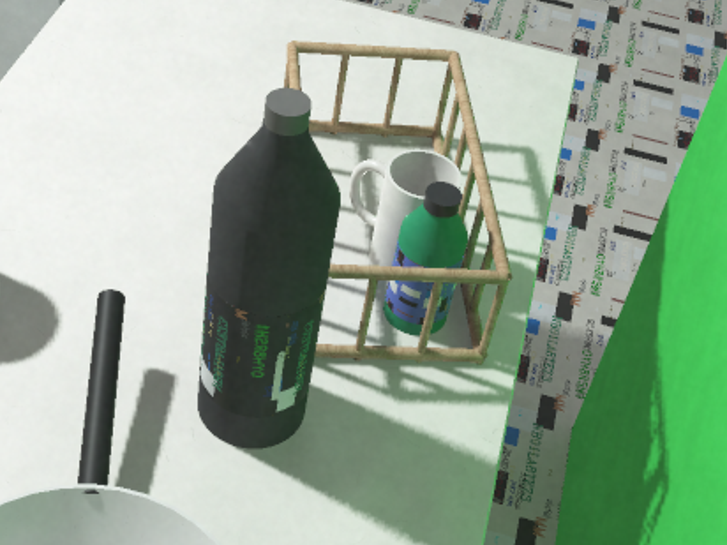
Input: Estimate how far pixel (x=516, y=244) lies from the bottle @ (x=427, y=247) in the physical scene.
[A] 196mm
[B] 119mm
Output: A
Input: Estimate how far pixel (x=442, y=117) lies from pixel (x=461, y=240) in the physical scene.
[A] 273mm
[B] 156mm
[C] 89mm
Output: A
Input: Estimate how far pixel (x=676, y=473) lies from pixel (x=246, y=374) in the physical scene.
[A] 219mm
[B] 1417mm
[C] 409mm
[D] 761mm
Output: C
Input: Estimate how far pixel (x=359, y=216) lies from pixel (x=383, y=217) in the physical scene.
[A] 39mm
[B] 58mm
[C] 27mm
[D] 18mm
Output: B
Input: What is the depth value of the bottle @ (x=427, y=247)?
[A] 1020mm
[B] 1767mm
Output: A
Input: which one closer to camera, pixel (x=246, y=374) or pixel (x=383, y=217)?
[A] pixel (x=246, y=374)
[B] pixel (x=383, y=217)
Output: A
